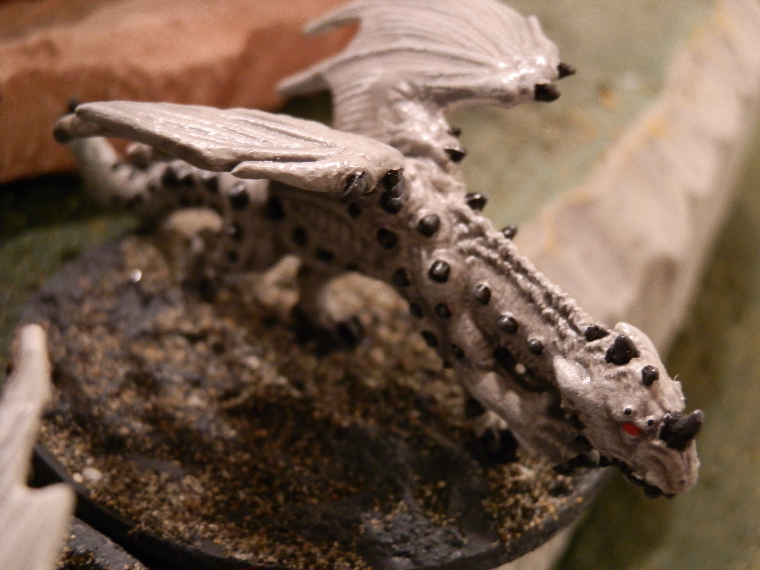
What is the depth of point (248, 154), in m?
0.132
